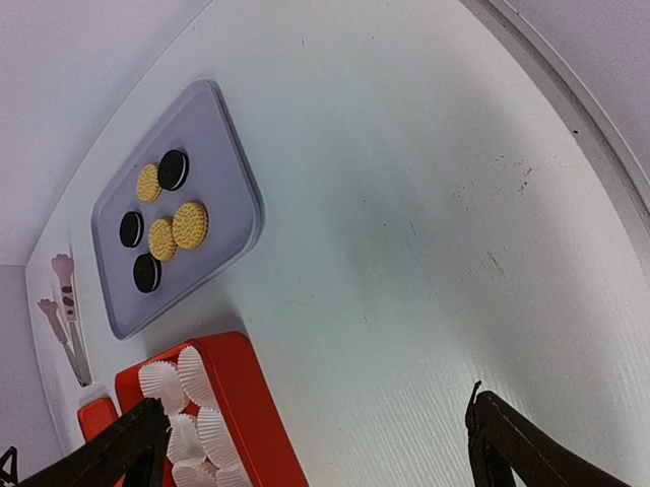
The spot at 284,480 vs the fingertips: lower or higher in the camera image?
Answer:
Lower.
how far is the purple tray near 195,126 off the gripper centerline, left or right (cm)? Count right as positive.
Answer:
-13.1
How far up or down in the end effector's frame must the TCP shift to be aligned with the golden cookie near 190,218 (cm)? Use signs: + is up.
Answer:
-3.7
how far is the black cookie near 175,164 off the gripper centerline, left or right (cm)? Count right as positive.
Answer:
-15.3
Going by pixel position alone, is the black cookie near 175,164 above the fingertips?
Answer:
Yes.
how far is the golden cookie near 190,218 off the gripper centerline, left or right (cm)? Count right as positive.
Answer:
-12.4
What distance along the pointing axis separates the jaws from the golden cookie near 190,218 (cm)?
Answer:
25.2
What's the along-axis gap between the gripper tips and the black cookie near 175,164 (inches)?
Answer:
11.8
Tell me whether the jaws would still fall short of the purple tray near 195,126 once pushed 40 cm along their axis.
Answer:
No.
